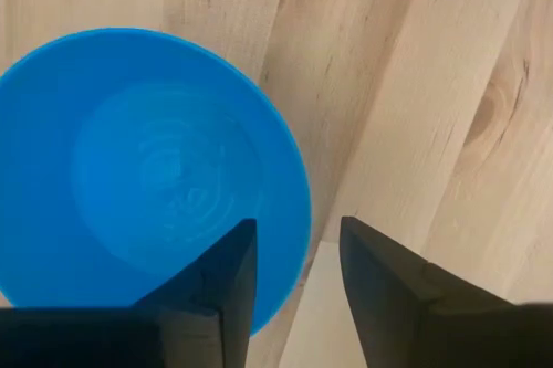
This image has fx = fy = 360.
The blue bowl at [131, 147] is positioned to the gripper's left.
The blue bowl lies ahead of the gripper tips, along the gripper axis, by 2.4 inches.
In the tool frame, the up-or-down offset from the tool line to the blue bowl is 0.4 inches up.
